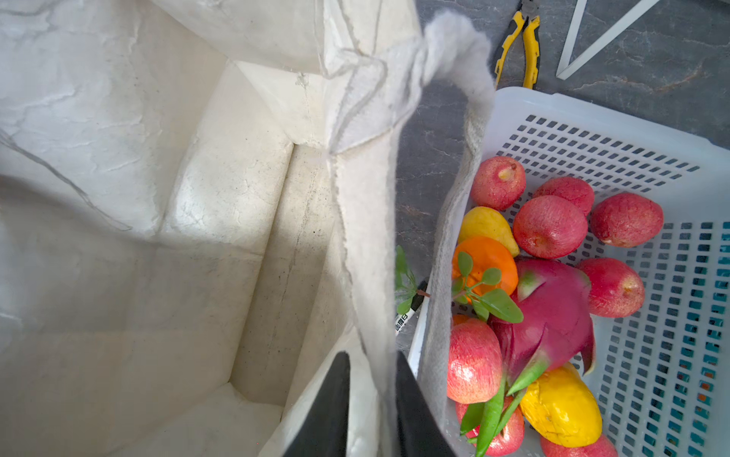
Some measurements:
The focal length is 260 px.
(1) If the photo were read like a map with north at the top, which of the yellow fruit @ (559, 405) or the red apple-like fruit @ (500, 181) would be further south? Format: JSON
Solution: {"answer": "the yellow fruit"}
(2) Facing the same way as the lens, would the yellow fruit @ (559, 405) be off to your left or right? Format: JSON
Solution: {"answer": "right"}
